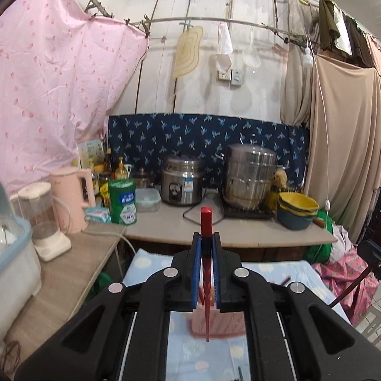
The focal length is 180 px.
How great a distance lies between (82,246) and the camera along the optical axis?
1.794 feet

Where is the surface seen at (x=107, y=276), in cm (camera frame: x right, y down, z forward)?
(-38.4, 38.6, 69.2)

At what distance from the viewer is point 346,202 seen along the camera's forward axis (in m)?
1.012

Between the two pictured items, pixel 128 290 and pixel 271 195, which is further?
pixel 271 195

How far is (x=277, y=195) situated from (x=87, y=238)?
3.320 ft

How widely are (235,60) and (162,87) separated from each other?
575 mm

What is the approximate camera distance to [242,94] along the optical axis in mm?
1144

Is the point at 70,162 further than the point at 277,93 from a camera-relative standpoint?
No

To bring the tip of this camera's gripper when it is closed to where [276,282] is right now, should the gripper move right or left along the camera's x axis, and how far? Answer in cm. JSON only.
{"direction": "right", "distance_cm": 27.6}

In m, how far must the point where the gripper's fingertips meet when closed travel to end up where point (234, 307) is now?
0.070

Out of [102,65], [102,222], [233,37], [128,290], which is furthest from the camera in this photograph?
[233,37]

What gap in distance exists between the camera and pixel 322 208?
3.745 feet

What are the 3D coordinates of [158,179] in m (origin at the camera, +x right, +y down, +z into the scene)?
(-0.218, -0.076, 1.201)

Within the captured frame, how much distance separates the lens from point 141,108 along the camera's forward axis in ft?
3.920

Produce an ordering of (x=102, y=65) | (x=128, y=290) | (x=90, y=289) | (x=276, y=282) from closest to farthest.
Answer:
(x=128, y=290) < (x=90, y=289) < (x=276, y=282) < (x=102, y=65)

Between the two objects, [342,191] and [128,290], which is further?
[342,191]

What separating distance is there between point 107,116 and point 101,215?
0.749 metres

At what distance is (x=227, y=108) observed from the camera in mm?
1179

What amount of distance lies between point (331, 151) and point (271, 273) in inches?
38.48

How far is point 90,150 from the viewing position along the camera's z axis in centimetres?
99.7

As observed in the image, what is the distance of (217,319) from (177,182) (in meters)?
0.726

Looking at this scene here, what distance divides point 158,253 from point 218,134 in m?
0.813

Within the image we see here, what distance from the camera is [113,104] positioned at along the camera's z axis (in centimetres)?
106.0

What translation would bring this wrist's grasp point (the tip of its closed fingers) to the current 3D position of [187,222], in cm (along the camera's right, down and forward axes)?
(-2.8, 11.7, 71.7)

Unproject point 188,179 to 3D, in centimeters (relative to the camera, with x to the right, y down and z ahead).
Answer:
(-1.2, -5.9, 94.7)

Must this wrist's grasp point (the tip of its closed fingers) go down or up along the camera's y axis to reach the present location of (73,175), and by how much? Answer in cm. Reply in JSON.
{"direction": "up", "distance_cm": 8.9}

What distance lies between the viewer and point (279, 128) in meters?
1.096
